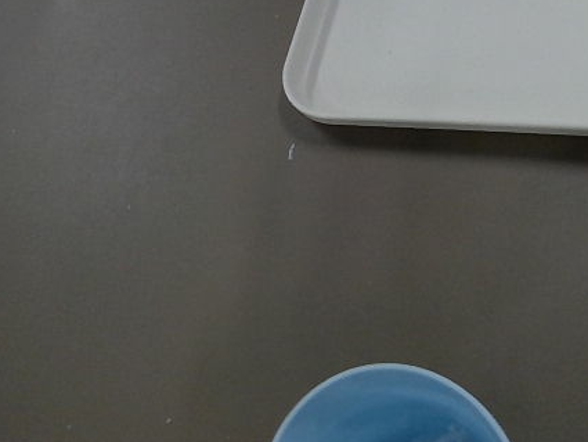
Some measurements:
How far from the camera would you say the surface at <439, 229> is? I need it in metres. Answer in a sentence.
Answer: The z-distance from the camera to the surface at <439, 229> is 0.296 metres.
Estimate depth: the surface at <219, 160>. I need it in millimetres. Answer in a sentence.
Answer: The z-distance from the camera to the surface at <219, 160> is 360 millimetres.
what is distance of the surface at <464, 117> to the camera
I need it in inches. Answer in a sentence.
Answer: In this image, the depth of the surface at <464, 117> is roughly 12.3 inches.
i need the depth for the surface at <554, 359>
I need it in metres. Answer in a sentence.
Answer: The distance between the lens and the surface at <554, 359> is 0.255 metres.
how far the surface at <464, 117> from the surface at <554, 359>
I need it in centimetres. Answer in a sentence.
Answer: The distance from the surface at <464, 117> to the surface at <554, 359> is 12.5 centimetres.
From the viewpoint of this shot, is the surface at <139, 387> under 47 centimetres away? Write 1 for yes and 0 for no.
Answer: 1
